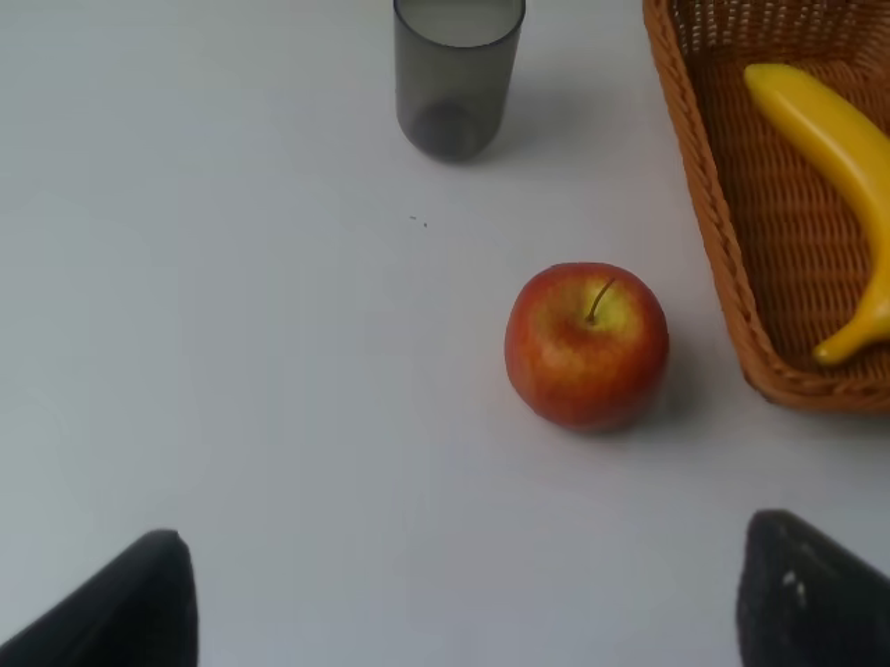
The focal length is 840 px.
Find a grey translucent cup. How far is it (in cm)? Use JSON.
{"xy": [456, 74], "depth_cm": 43.3}
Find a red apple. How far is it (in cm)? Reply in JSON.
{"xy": [587, 345], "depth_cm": 38.2}
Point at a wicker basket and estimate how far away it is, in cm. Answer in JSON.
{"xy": [709, 196], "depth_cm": 43.1}
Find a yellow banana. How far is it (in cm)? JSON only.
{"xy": [836, 167], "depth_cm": 47.7}
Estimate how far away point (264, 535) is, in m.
0.394
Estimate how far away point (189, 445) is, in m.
0.409
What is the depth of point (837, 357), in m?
0.440
